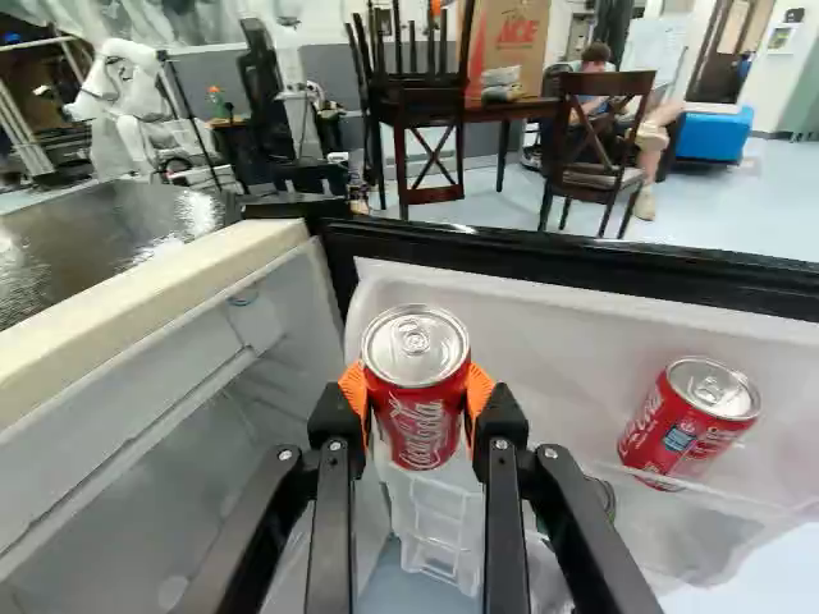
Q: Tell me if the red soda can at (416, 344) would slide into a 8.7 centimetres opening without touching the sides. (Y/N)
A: Y
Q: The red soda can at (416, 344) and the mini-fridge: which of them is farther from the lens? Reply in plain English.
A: The more distant is the mini-fridge.
